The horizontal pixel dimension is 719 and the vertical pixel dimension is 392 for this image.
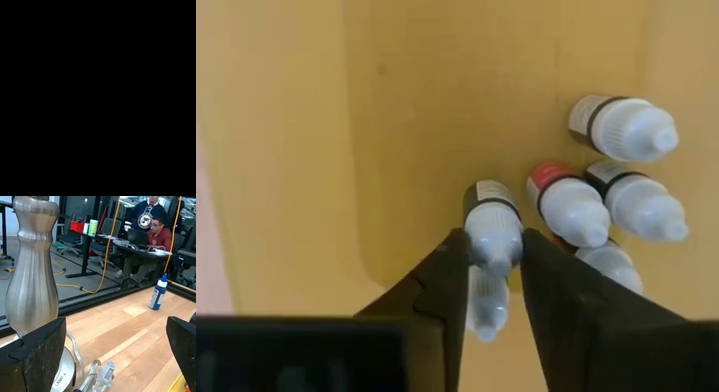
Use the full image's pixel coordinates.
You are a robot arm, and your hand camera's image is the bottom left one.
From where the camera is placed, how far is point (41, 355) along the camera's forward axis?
2.92 inches

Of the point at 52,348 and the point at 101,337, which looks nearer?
the point at 52,348

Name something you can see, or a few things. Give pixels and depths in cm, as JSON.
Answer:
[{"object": "table", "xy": [138, 332], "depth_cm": 43.2}]

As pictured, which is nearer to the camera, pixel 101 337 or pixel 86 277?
pixel 101 337

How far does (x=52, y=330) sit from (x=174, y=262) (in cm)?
127.3

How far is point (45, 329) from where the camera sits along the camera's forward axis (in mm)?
86

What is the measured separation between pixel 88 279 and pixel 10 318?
2748mm

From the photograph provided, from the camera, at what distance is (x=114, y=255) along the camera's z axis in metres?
2.548

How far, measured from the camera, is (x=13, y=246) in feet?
11.351

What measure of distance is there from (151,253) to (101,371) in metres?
1.900

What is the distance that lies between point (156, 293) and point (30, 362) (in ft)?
1.740

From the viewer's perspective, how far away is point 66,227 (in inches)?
167.50

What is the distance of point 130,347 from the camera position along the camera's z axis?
37.3 centimetres

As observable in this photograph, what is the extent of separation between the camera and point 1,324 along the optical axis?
0.342m

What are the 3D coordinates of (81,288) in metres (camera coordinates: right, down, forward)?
(-0.235, -0.080, 2.509)

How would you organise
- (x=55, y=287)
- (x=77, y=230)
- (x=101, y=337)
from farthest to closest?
(x=77, y=230)
(x=101, y=337)
(x=55, y=287)

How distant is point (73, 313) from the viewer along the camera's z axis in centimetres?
45.3

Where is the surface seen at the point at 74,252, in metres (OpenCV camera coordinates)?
(-0.567, -0.984, 4.246)
